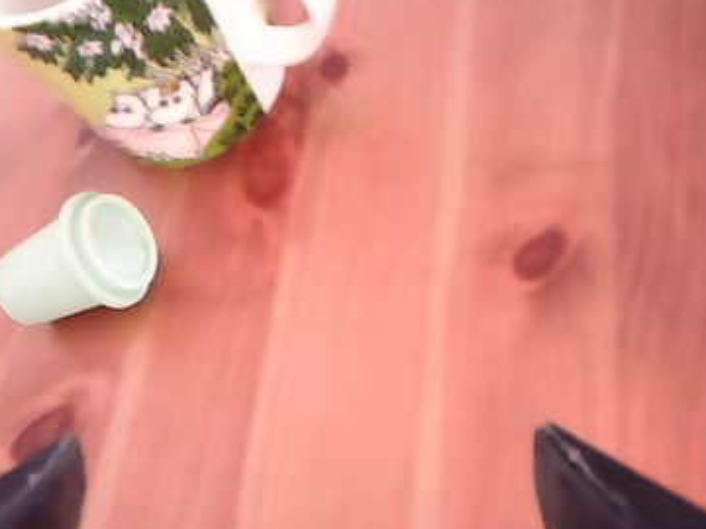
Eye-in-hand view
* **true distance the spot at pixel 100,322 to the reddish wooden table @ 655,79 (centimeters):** 17.7
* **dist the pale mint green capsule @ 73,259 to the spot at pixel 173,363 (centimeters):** 4.2
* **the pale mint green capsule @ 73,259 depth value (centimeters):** 25.0
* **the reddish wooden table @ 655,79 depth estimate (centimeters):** 25.1
